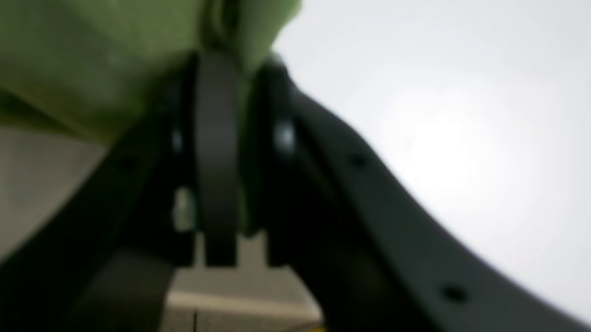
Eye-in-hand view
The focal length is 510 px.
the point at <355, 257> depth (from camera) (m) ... 0.07
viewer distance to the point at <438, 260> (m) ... 0.06
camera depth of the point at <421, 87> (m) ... 0.12
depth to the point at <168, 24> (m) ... 0.10
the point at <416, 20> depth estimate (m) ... 0.12
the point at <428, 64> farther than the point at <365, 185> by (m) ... 0.04
